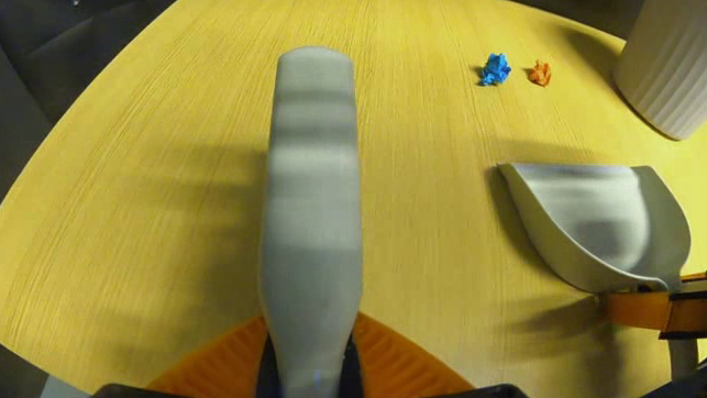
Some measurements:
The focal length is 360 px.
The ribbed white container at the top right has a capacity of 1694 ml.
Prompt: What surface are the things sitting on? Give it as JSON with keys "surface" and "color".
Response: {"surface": "wood-grain table", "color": "yellow"}

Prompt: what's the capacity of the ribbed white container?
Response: Its capacity is 1694 ml.

Prompt: From this vantage point, how far off is the yellow wooden table at (129, 216) (m)?
Response: 0.236 m

Prompt: How far from the camera would you say the point at (401, 358) is (m)?
Response: 0.112 m

Prompt: From the camera, how far is the point at (311, 194) (m)?
Response: 0.124 m

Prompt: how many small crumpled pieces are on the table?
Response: There are two small crumpled pieces.

Prompt: For the point at (386, 13) and the point at (395, 73), whose distance to the camera is larger?
Response: the point at (386, 13)

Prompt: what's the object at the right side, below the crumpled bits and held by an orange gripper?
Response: a grey dustpan or scoop

